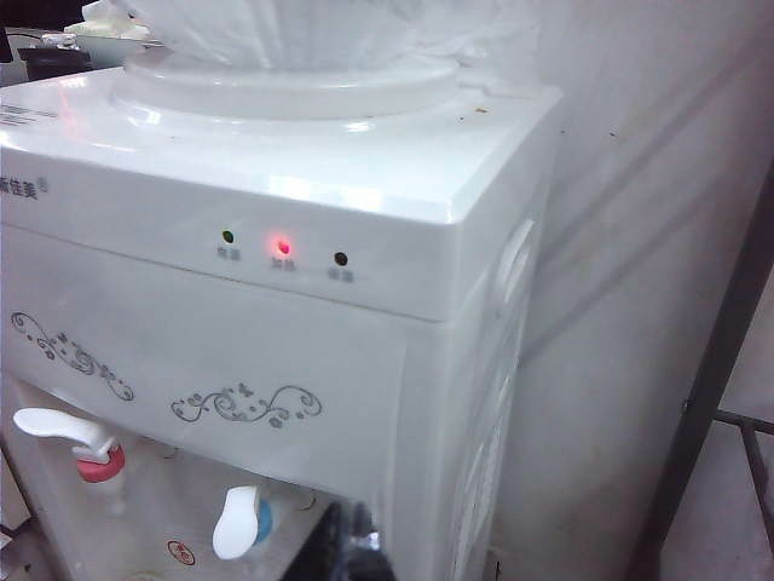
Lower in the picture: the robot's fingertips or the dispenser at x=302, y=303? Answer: The robot's fingertips.
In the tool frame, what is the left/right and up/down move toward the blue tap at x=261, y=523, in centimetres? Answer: Left 6.2cm / down 17.0cm.
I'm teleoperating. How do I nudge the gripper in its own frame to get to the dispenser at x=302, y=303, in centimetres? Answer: Left 2.9cm / down 3.5cm / forward 11.7cm.
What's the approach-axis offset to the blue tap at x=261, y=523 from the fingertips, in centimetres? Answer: 11.6cm.
